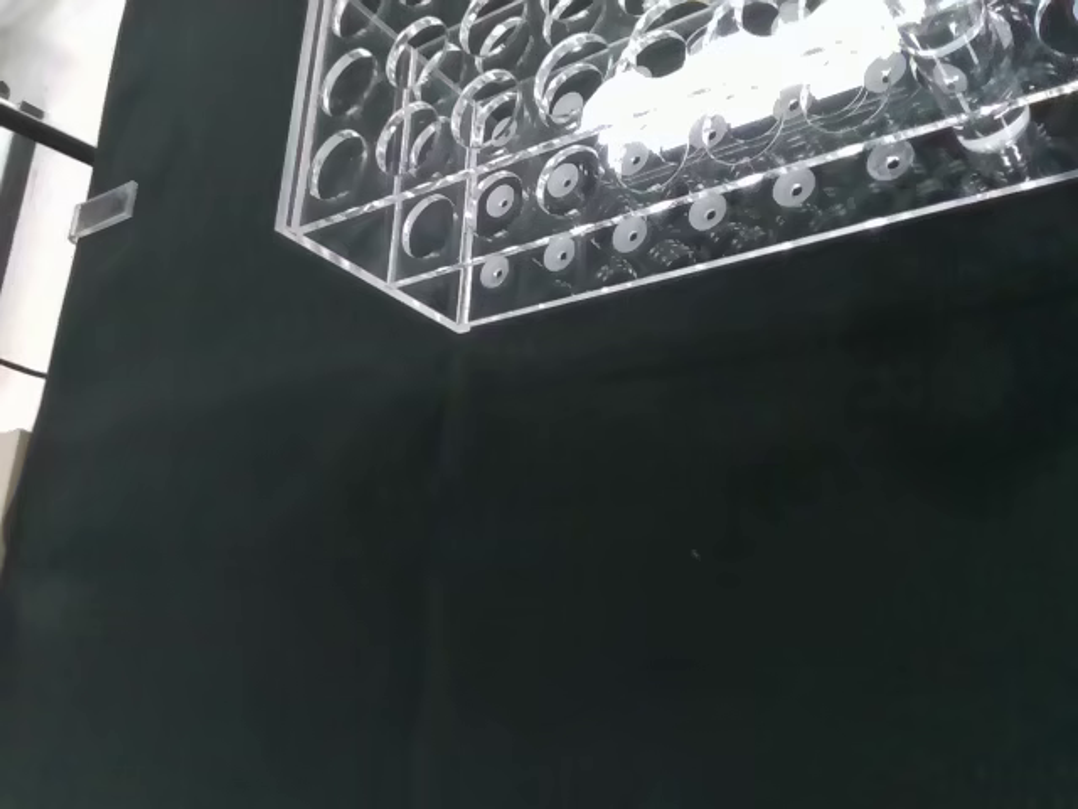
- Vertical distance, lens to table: 224 millimetres.
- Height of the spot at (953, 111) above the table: 29 millimetres.
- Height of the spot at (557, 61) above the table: 54 millimetres.
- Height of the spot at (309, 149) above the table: 71 millimetres.
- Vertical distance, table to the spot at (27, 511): 0 millimetres.
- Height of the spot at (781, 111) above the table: 30 millimetres.
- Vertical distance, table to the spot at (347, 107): 68 millimetres.
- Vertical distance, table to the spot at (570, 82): 51 millimetres.
